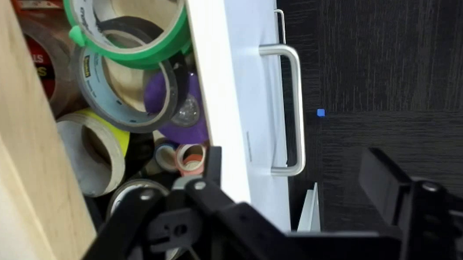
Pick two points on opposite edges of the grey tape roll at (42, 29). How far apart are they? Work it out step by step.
Real size: about 8.2 cm
Edge pixels: (41, 17), (73, 104)
Size in the image = sqrt((73 - 41)^2 + (104 - 17)^2) = 93 px
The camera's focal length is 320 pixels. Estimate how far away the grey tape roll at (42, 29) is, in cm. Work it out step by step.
Distance from the camera = focal length * real size / size in the image = 320 * 8.2 / 93 = 28.2 cm
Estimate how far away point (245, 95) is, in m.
0.20
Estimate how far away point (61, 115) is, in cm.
29.6
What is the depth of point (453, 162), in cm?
97.4
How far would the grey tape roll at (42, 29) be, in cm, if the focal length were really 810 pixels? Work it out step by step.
Distance from the camera = focal length * real size / size in the image = 810 * 8.2 / 93 = 71.4 cm
